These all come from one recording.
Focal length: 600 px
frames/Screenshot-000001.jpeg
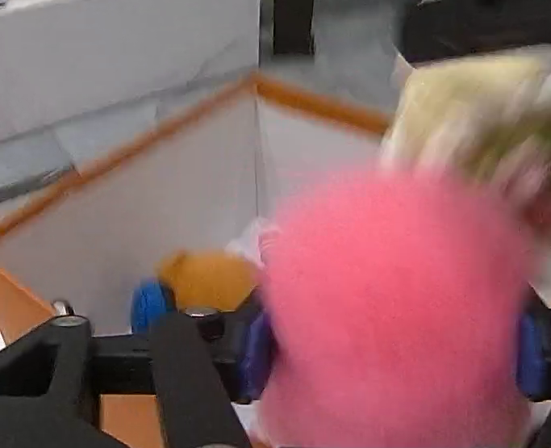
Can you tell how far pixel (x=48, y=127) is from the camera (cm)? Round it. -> 137
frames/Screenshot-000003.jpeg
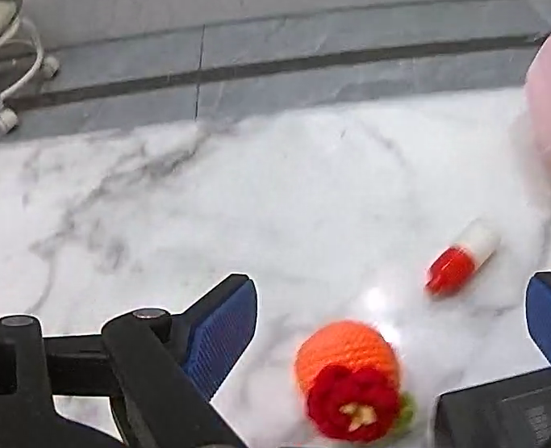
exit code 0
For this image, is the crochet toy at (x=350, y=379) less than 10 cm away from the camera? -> no
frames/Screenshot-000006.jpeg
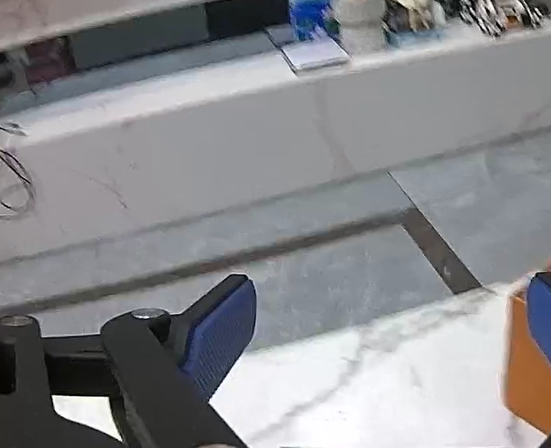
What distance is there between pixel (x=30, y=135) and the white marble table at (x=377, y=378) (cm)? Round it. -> 121
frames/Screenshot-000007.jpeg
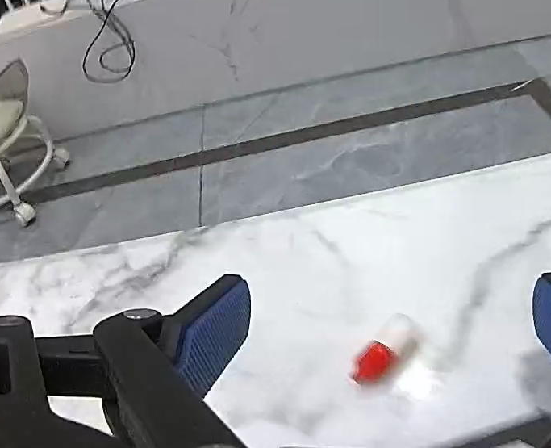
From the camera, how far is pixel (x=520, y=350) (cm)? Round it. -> 32
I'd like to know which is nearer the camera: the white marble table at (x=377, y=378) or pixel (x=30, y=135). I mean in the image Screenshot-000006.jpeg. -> white marble table at (x=377, y=378)
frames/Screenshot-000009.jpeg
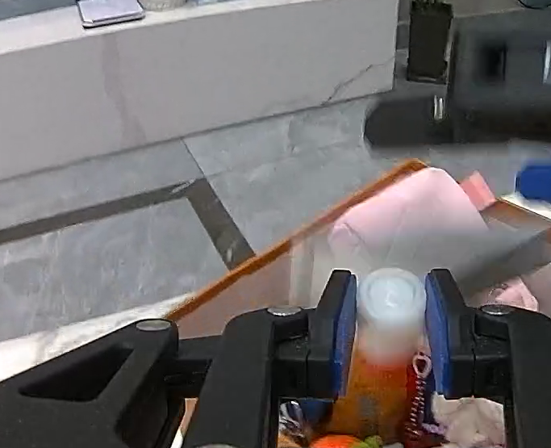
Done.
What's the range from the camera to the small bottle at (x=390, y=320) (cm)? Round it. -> 14
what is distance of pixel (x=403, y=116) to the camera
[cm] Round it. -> 16
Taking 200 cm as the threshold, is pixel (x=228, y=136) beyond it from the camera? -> no
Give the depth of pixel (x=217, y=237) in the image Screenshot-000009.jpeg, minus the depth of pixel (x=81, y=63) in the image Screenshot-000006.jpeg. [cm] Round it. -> -40
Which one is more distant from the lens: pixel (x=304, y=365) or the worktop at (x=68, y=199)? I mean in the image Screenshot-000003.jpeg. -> worktop at (x=68, y=199)
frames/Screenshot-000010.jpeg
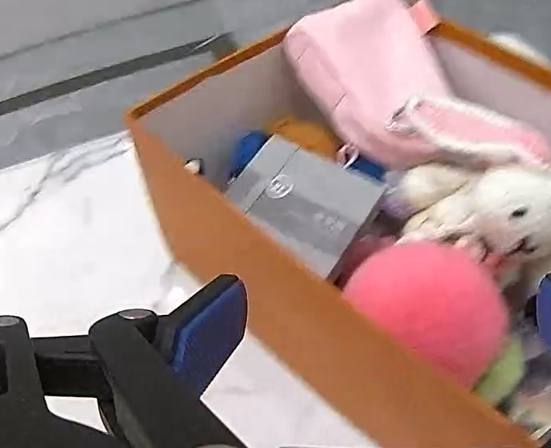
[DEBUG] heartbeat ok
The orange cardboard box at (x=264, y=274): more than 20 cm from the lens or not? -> yes
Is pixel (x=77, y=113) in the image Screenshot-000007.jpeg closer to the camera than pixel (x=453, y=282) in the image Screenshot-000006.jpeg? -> no
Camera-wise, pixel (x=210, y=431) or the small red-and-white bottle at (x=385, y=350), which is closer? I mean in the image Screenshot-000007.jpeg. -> pixel (x=210, y=431)
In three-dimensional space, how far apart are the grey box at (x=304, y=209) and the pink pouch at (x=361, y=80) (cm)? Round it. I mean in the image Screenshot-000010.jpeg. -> 8
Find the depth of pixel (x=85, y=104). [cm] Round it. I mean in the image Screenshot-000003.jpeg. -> 118
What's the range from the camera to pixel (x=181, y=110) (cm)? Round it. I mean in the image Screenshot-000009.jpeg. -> 143
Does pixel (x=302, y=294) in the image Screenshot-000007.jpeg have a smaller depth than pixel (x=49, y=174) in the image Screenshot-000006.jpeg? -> yes
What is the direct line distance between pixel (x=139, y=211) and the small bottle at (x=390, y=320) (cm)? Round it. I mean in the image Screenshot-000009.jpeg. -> 114
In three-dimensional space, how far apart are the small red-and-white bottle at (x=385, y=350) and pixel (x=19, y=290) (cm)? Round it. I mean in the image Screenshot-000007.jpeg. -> 30
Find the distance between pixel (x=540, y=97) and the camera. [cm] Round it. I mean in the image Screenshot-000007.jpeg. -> 120
